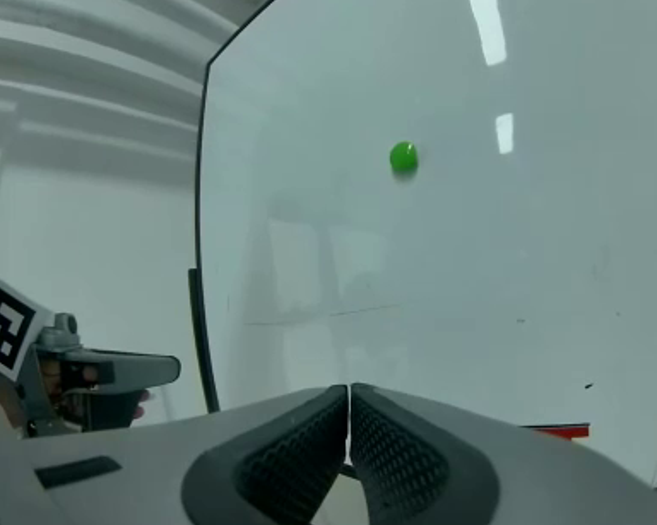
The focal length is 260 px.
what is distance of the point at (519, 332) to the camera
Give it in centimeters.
18.0 cm
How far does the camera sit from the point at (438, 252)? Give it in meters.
0.226 m
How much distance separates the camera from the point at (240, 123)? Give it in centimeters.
45.4 cm
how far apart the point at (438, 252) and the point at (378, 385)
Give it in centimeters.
15.6 cm
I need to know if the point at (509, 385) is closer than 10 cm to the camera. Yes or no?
no
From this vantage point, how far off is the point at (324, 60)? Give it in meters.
0.323 m
